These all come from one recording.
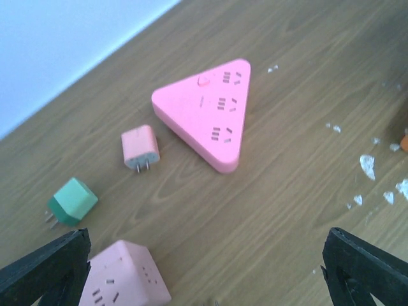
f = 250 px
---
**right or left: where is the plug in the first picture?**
left

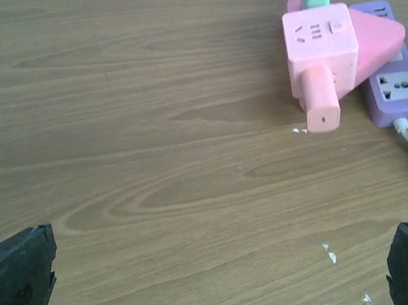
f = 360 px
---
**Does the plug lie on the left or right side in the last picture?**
right

